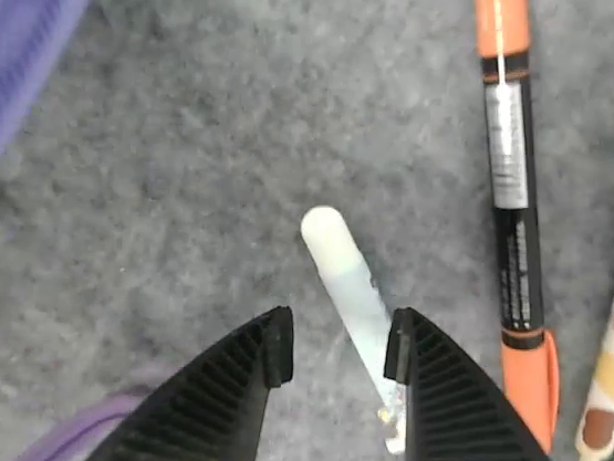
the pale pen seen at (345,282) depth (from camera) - 12.7 cm
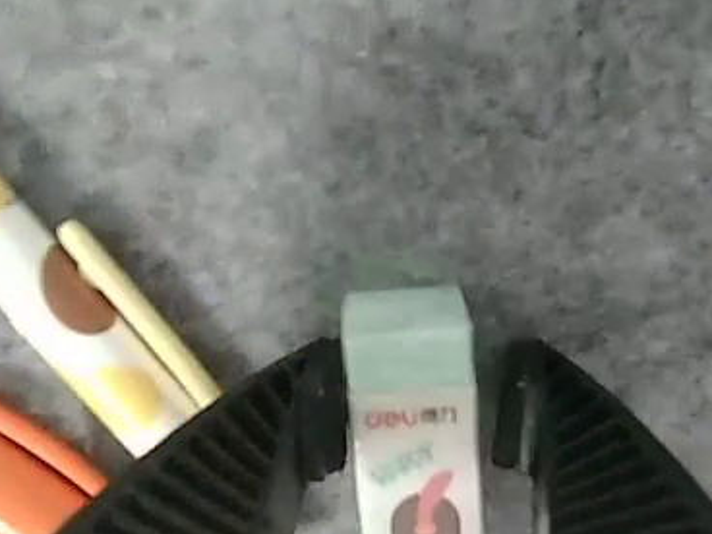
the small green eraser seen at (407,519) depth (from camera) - 11.5 cm
